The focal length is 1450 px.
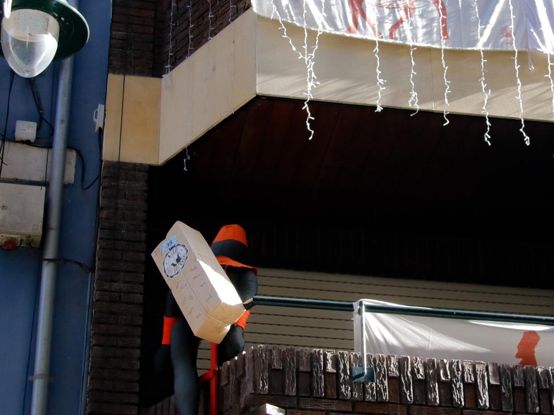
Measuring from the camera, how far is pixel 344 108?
32.2ft

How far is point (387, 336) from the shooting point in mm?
9005

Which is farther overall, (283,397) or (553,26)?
(553,26)

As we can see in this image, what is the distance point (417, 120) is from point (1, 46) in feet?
9.27

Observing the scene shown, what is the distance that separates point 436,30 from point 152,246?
2.69 meters

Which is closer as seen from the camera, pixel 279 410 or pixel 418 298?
pixel 279 410

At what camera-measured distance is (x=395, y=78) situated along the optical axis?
9.86 meters

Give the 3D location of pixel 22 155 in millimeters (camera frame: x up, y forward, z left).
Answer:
(363, 10271, 1773)

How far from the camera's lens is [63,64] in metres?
10.6

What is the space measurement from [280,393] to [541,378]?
1.66m

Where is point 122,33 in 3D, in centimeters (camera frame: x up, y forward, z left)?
(127, 1062, 112)

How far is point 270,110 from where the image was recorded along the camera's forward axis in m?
9.82

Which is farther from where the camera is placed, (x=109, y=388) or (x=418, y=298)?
(x=418, y=298)

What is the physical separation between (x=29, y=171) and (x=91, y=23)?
1346 mm

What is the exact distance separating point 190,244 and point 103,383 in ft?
3.74

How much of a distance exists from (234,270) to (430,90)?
74.9 inches

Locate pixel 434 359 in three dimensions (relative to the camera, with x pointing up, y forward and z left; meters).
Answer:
(-0.94, 8.92, -0.97)

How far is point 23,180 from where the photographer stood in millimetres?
10197

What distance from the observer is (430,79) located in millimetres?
9910

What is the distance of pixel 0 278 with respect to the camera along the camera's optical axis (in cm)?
993

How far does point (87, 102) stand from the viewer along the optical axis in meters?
10.6
